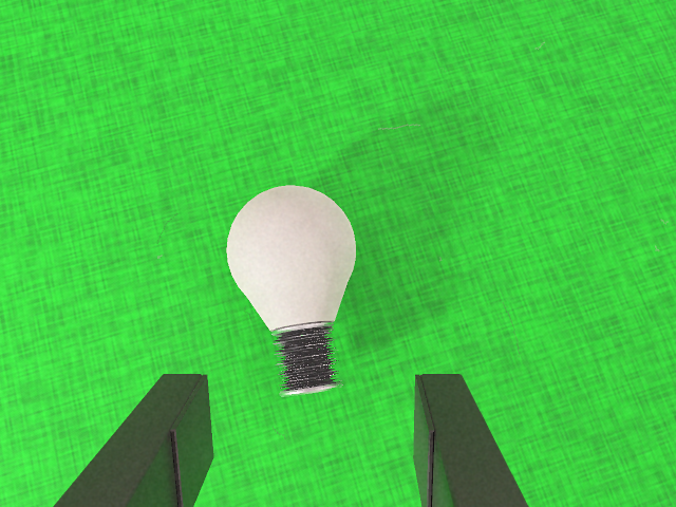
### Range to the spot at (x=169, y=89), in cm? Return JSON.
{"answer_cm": 26.4}

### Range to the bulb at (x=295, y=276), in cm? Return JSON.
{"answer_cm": 19.7}

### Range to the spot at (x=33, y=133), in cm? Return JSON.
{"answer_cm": 25.8}

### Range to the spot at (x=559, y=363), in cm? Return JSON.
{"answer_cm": 24.0}

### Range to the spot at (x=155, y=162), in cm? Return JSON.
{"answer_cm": 25.6}

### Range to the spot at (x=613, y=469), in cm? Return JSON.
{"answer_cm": 23.1}

